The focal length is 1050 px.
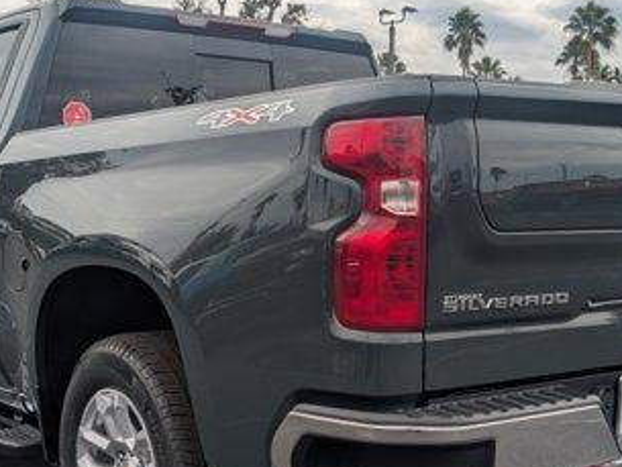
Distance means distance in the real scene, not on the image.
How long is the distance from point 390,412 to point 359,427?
0.09 metres

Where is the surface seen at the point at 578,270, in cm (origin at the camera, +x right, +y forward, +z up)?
(72, 283, -10)

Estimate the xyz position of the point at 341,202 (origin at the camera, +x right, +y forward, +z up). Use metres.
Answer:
(0.07, 2.54, 0.07)

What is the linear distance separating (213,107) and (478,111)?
787 mm

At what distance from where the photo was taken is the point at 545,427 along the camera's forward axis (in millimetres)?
2548

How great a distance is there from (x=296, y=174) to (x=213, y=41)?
2141mm

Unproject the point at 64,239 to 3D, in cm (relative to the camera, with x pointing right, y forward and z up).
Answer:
(-80, 343, -2)

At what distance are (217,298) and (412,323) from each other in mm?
577

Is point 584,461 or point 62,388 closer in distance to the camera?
point 584,461

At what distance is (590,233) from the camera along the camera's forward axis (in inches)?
112

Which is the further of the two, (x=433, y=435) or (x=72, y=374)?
(x=72, y=374)

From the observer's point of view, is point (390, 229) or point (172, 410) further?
point (172, 410)

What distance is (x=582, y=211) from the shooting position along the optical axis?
2.82 m

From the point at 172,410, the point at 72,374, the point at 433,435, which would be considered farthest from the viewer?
the point at 72,374

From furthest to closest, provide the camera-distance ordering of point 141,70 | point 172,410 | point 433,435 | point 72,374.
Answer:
point 141,70, point 72,374, point 172,410, point 433,435

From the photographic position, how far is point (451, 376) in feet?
8.44

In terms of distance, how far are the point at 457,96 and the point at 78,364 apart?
65.1 inches

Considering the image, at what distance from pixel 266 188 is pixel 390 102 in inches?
15.7

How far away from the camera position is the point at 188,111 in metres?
3.09

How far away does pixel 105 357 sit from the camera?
3.28 m

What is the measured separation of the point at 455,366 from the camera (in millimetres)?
2577

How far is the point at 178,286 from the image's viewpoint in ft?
9.57

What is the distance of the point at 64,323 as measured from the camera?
370 cm
